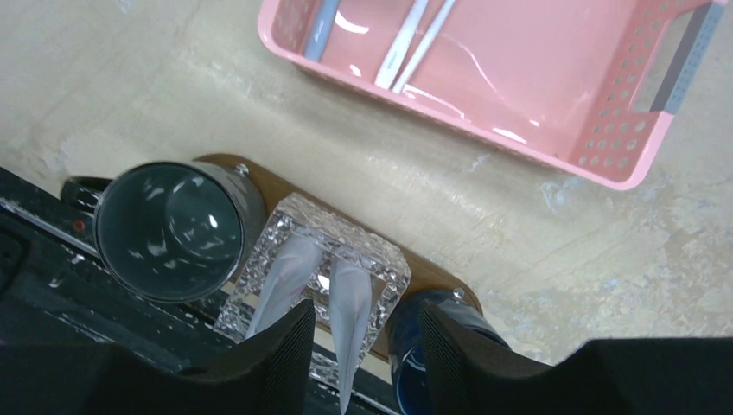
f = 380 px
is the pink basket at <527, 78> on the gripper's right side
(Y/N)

Y.

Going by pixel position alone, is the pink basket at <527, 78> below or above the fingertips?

In the picture, the pink basket at <527, 78> is above the fingertips.

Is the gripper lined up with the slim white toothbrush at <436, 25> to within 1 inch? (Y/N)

N.

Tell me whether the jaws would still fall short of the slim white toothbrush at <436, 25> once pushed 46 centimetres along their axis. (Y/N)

N.

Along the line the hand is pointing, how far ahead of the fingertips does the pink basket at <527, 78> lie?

The pink basket at <527, 78>: 24.7 centimetres.

